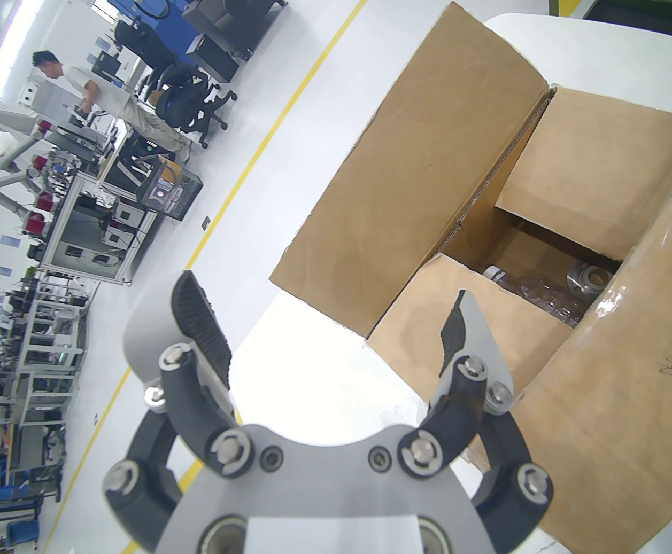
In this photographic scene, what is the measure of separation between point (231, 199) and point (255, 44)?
6.516 ft

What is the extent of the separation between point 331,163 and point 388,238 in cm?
138.9

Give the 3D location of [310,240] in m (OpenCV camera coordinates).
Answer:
(-0.025, -0.036, 0.246)

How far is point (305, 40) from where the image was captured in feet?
6.795

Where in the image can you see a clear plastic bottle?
(537, 298)

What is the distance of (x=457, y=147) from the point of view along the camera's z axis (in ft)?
0.785

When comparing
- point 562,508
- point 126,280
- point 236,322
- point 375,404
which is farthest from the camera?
point 126,280

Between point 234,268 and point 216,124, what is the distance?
1.864m

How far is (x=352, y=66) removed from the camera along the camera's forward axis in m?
1.622

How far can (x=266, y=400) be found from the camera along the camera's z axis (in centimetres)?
54.0

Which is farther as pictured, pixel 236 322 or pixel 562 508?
pixel 236 322

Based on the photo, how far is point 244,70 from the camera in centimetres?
262.7

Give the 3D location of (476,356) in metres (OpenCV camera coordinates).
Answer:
(0.048, 0.027, 0.086)

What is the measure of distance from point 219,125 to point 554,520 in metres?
3.258

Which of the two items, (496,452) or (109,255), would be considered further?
(109,255)

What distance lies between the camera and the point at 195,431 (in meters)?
0.060

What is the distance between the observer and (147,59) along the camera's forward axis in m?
2.115

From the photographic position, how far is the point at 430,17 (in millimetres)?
1360
